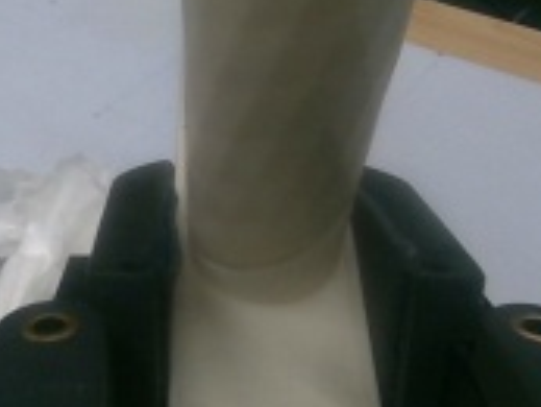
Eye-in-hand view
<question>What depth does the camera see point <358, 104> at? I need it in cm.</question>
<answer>Looks like 7.7 centimeters.</answer>
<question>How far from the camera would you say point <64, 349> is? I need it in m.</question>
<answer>It's roughly 0.066 meters from the lens.</answer>
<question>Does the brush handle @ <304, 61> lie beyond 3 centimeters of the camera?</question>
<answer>Yes.</answer>
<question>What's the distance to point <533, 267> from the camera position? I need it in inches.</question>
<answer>Somewhere near 11.0 inches.</answer>
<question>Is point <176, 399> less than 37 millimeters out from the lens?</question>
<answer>No.</answer>
